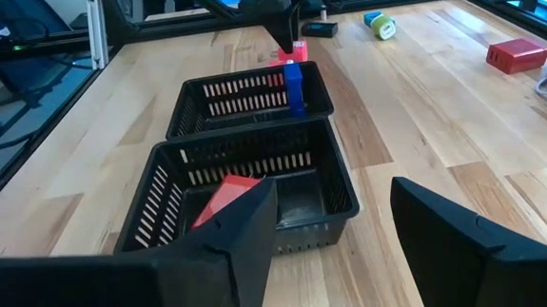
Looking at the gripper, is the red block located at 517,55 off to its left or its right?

Right

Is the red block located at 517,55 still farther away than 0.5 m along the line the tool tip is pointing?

No

